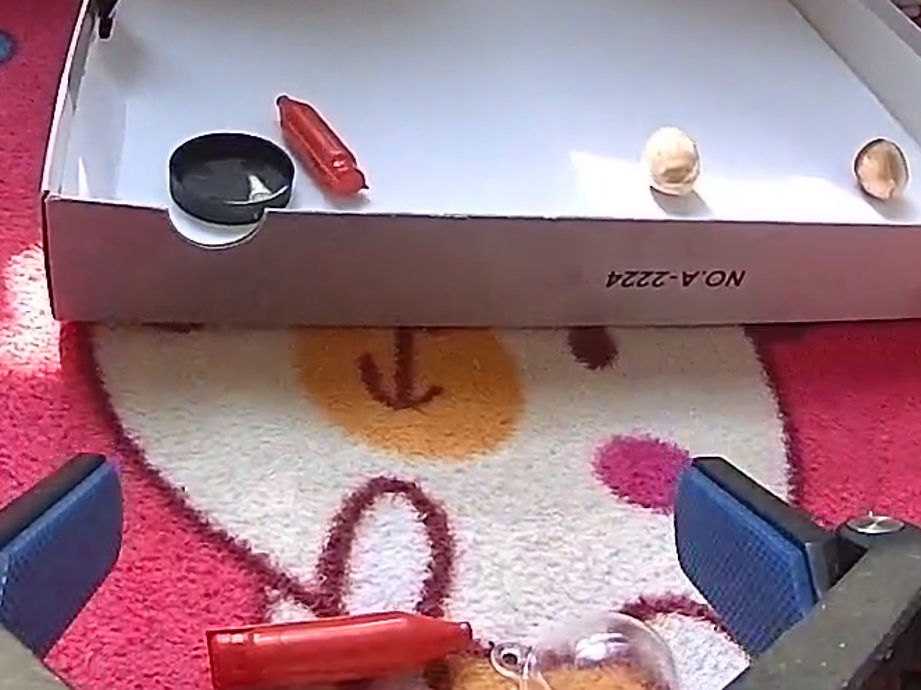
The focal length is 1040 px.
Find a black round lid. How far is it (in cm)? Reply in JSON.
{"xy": [221, 179], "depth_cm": 27.9}
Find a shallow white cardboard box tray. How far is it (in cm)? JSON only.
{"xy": [499, 54], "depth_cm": 36.8}
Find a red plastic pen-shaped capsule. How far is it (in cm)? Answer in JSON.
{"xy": [338, 650], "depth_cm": 16.8}
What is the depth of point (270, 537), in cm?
19.6
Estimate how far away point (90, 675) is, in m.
0.166
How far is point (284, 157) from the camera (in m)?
0.286
